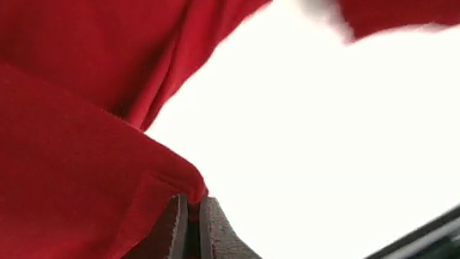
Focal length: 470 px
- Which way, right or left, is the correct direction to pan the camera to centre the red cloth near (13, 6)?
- Left.
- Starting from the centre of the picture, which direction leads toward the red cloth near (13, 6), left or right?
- Left.
